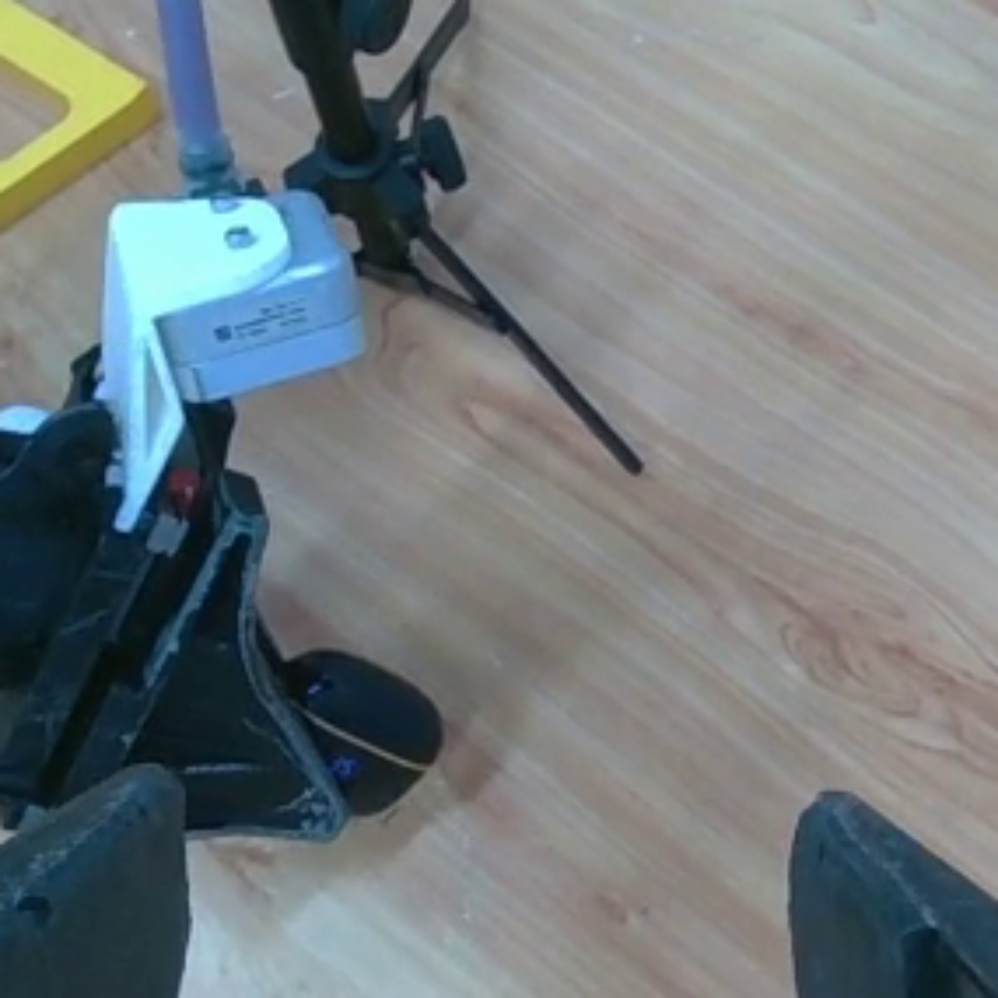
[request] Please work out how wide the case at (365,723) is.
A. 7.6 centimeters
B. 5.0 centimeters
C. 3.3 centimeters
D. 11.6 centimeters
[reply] C. 3.3 centimeters
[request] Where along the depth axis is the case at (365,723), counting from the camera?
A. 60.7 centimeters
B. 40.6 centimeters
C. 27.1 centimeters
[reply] B. 40.6 centimeters
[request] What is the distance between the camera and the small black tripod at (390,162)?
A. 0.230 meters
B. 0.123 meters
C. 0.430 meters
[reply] C. 0.430 meters
